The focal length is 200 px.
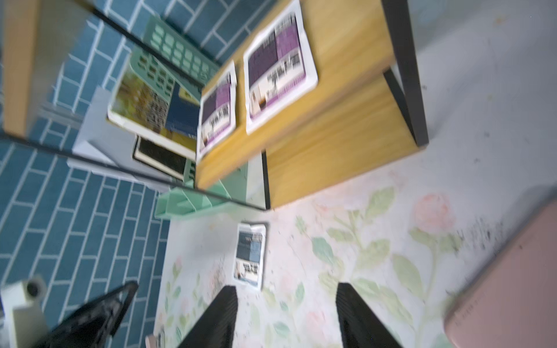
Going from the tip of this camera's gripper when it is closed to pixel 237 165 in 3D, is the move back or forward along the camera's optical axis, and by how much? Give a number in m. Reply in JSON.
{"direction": "forward", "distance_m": 0.161}

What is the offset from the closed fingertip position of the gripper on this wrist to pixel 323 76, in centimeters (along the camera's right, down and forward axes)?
(4.1, -14.5, 9.7)

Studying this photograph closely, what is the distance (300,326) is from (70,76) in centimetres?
80.4

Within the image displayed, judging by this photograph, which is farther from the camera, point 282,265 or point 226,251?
point 226,251

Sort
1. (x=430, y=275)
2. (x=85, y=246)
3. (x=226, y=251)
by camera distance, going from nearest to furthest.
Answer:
(x=430, y=275) → (x=226, y=251) → (x=85, y=246)

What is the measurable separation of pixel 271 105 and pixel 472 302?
0.913 ft

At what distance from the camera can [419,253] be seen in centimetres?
24.8

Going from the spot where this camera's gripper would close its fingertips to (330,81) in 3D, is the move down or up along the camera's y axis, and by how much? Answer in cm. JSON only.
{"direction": "up", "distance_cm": 13.7}

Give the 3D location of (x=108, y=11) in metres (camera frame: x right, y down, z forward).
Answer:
(-0.361, -0.327, 0.408)

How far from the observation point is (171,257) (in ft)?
2.269

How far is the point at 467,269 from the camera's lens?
21.7cm

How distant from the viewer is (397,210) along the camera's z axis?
27.6 cm

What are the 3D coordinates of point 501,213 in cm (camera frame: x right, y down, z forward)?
(24.0, 3.4, 21.2)

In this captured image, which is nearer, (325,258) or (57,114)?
(325,258)

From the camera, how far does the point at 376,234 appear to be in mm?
285

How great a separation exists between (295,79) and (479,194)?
9.64 inches

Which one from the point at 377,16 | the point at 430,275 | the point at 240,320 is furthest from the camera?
the point at 240,320

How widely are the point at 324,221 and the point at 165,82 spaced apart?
0.485m

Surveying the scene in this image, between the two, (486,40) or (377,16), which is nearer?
(377,16)

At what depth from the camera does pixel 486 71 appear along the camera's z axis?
0.824ft

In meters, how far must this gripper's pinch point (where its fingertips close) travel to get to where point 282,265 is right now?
0.301

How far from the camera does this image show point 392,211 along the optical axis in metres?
0.280

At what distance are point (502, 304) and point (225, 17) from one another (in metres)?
0.604

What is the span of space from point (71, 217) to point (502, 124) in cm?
100.1

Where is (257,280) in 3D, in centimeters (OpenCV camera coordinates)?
(-4.8, 19.5, 40.4)

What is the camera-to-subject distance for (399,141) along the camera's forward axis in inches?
11.27

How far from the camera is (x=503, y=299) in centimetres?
17.7
